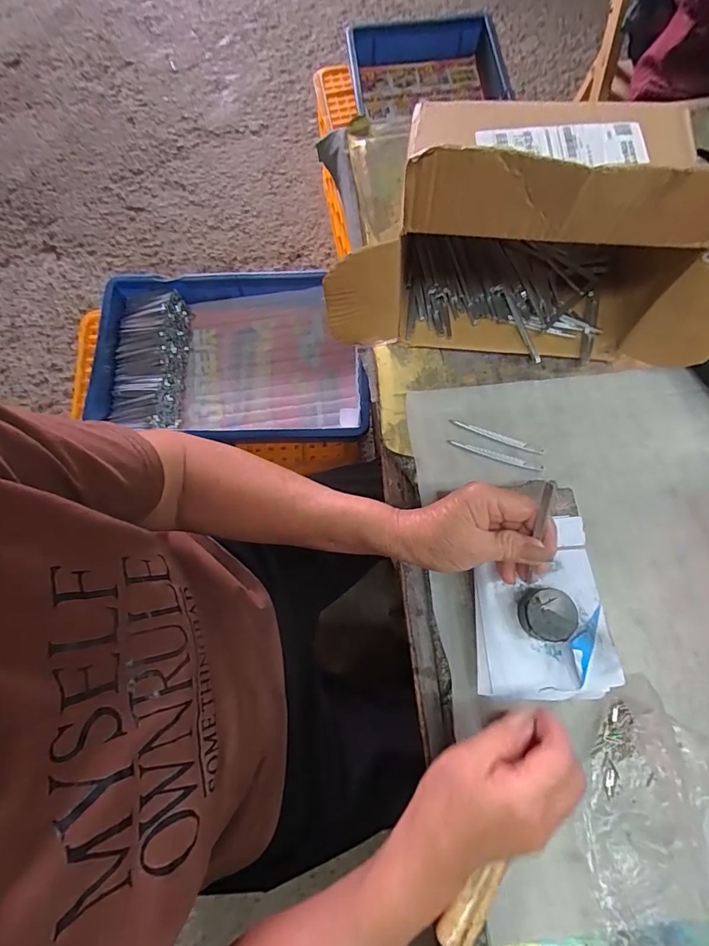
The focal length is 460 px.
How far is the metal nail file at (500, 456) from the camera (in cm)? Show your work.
Opposite edges: (448, 442), (542, 470)
Physical size: about 9.6 cm
Apparent size = sqrt((542 - 448)^2 + (470 - 442)^2) = 98 px
Distance = focal length * physical size / apparent size = 460 * 9.6 / 98 = 45.1 cm
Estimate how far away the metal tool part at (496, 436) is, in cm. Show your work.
Opposite edges: (449, 422), (544, 452)
Physical size: about 9.7 cm
Apparent size = sqrt((544 - 449)^2 + (452 - 422)^2) = 100 px
Distance = focal length * physical size / apparent size = 460 * 9.7 / 100 = 44.6 cm
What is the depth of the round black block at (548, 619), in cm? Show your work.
Opposite edges: (517, 616), (579, 616)
Physical size: about 4.7 cm
Apparent size = 579 - 517 = 62 px
Distance = focal length * physical size / apparent size = 460 * 4.7 / 62 = 34.9 cm
